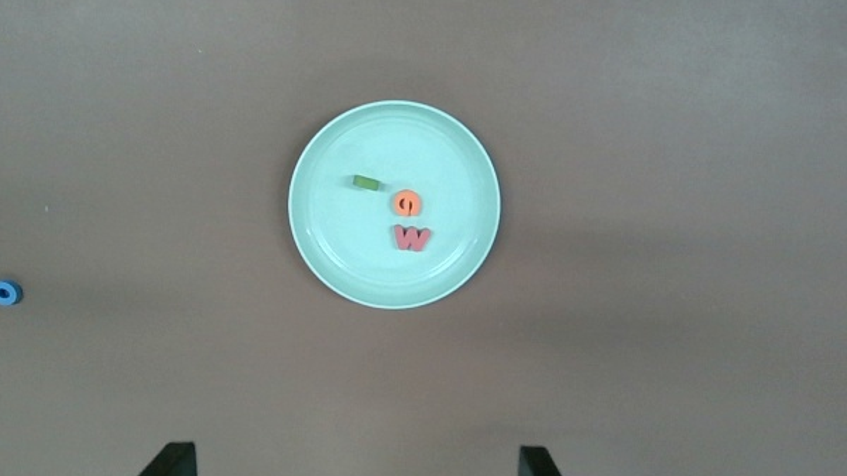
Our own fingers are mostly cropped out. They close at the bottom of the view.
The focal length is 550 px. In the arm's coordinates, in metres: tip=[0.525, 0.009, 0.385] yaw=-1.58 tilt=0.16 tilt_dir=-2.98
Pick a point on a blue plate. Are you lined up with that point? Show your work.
Blue plate: pixel (403, 144)
Going straight down, the gripper lands at: (372, 215)
Offset right in the image ≈ 0.030 m
Offset up in the image ≈ 0.067 m
Image right, in the arm's axes = (cos(yaw), sin(yaw)) = (cos(-1.58), sin(-1.58)) = (-0.009, -1.000)
Image up, in the arm's axes = (-sin(yaw), cos(yaw)) = (1.000, -0.009)
Move = offset right × image right + offset up × image up = 0.030 × (-0.009, -1.000) + 0.067 × (1.000, -0.009) = (0.067, -0.031) m
New position = tip + move = (0.525, 0.009) + (0.067, -0.031) = (0.592, -0.022) m
Length of the move = √(0.067² + (-0.031)²) = 0.074 m
Lined up (within 0.02 m)? 0.074 ≥ 0.02, so no
